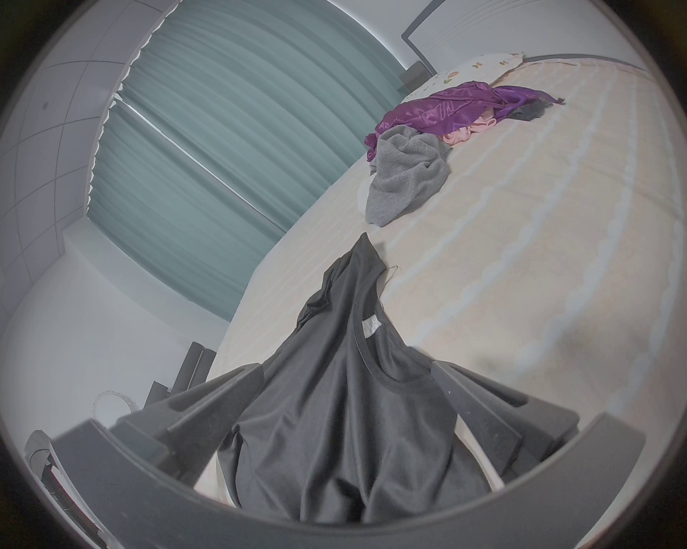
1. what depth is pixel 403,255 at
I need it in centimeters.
approximately 25.2 centimeters
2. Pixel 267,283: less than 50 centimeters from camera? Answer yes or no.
no
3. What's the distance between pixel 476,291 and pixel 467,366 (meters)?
approximately 0.068 meters
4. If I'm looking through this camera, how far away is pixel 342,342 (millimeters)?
approximately 227 millimeters
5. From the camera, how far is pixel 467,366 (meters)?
approximately 0.120 meters
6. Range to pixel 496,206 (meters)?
approximately 0.173 meters
